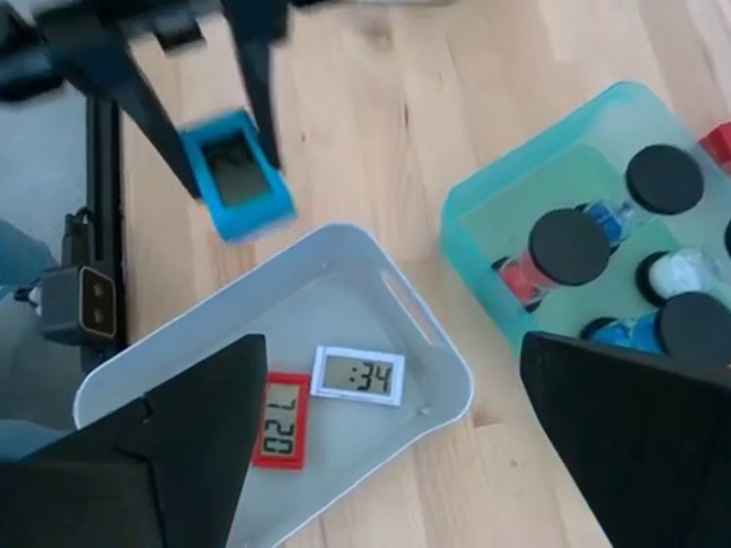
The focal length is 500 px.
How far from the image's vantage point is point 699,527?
0.201 ft

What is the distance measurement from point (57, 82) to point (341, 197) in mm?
215

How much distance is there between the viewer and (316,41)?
432 mm

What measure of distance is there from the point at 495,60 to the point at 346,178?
178 millimetres

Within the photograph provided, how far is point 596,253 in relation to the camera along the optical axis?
0.943ft

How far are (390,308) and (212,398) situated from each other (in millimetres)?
272

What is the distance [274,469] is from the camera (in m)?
0.34

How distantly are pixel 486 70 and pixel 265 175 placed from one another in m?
0.30

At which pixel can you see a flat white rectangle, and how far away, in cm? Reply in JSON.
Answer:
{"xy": [358, 375], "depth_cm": 34.4}

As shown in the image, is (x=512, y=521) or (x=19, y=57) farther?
(x=512, y=521)

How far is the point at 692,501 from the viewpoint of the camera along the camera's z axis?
0.204 ft

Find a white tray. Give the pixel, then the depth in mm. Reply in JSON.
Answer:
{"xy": [395, 312], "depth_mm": 340}

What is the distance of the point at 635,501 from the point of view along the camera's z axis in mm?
73

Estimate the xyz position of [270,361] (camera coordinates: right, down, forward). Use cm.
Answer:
(-6.9, 6.3, 35.7)

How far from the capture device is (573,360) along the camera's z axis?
0.285 ft

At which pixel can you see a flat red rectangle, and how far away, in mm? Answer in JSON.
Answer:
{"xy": [277, 420], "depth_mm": 333}

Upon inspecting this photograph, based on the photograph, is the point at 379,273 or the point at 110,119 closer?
the point at 379,273

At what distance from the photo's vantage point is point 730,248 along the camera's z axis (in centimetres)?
30.1

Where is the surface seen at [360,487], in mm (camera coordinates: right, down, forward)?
(-4, 147, 340)

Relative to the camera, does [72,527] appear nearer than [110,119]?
Yes
